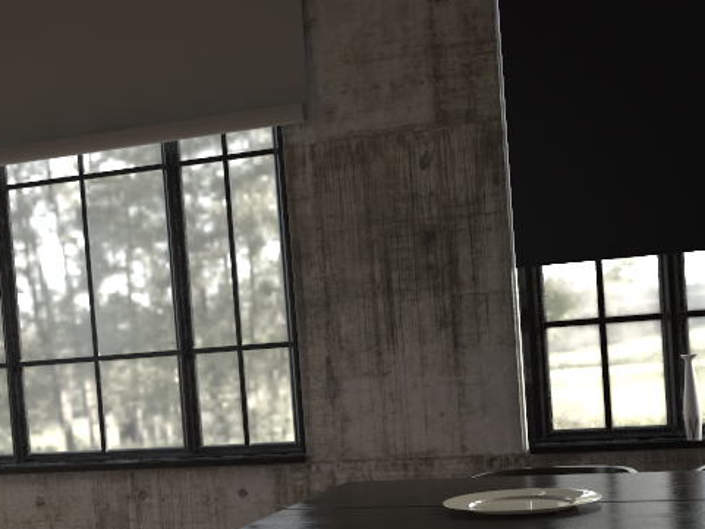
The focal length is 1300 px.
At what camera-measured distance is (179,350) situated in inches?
282

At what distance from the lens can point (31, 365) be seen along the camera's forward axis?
745 cm

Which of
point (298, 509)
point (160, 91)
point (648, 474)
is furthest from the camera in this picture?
point (160, 91)

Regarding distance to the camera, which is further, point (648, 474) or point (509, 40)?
point (509, 40)

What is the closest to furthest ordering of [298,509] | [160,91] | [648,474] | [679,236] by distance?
[298,509] < [648,474] < [679,236] < [160,91]

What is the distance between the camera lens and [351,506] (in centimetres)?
472

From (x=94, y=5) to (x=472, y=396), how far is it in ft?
9.77

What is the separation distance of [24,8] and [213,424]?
2.58 m

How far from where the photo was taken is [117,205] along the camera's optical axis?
7.32 m

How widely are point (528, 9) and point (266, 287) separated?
6.34 feet

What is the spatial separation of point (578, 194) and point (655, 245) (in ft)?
1.45

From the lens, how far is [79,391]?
7.37m

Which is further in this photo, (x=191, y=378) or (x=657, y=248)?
(x=191, y=378)

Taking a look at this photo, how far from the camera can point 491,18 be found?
6.64 meters

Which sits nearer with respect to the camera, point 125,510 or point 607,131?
point 607,131

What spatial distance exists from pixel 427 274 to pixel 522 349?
24.0 inches

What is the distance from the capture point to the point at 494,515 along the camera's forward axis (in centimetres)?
428

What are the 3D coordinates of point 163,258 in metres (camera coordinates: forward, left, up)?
(7.23, 1.05, 0.04)

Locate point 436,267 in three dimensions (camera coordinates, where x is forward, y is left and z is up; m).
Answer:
(6.68, -0.42, -0.02)

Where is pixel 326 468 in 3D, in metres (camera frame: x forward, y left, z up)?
(6.82, 0.14, -1.07)

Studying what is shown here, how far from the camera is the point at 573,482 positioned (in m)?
4.98

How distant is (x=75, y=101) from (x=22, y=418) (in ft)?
6.09

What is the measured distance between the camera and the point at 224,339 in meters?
7.11
